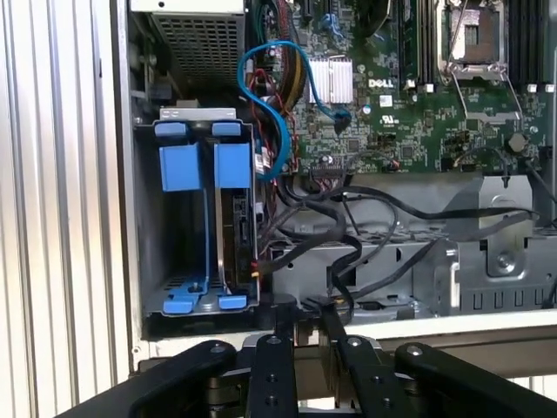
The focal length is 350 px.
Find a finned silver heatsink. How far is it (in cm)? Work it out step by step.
Location: (330, 80)
Edges: (330, 58), (335, 104)
Apparent span = √((335 - 330)² + (104 - 58)²) = 46 px
Real span ≈ 4.5 cm
Depth = focal length · real span / apparent span = 350 · 4.5 / 46 = 34.2 cm
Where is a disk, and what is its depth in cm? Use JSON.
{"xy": [237, 228], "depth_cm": 21.0}
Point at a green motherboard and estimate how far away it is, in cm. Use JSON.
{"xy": [409, 114], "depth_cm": 36.1}
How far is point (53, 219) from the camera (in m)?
0.344
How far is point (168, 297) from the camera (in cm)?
21.6
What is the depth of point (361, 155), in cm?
35.7
